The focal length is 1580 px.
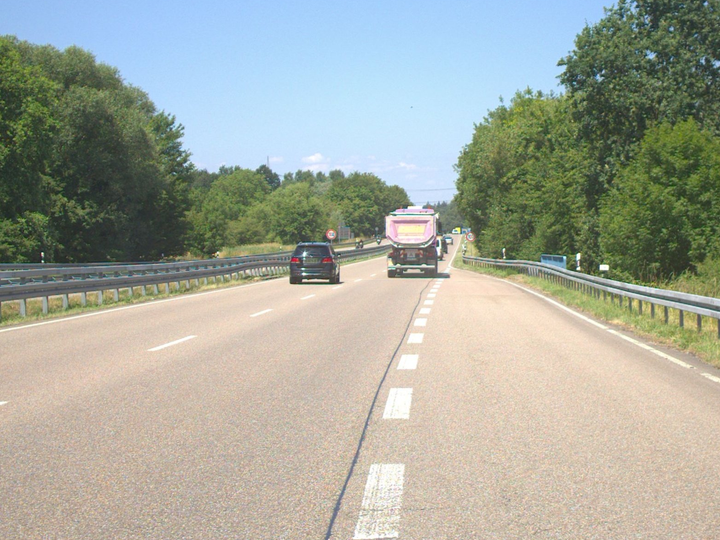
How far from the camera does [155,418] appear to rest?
14.0 m

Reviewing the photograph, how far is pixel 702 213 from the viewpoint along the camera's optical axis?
166 ft

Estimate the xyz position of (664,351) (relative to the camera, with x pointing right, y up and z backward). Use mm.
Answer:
(4576, -1210, -23684)

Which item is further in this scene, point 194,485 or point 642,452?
point 642,452

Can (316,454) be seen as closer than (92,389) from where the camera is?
Yes

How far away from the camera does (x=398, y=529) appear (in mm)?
8593

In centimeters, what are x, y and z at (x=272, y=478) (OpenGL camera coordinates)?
(-58, -137, -1046)

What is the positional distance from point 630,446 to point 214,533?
4735mm

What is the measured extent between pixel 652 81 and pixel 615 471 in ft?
154

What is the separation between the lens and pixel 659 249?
50.5 m

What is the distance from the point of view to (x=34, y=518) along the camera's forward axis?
8.95 metres

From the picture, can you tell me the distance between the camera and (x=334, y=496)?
31.7 feet

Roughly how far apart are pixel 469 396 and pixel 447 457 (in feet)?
15.6

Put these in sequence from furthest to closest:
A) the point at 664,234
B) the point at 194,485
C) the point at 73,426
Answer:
the point at 664,234, the point at 73,426, the point at 194,485

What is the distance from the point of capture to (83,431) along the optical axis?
42.7 ft

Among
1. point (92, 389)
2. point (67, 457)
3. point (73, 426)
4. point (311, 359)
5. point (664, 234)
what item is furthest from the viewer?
point (664, 234)

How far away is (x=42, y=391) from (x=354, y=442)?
5.29m

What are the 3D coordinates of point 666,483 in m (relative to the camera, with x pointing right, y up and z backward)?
(2.01, -1.39, -10.33)

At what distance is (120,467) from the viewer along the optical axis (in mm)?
10988

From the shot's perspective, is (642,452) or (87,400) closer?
(642,452)

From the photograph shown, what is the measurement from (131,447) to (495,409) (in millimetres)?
4165

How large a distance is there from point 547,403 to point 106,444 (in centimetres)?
502

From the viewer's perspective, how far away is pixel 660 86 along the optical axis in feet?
185
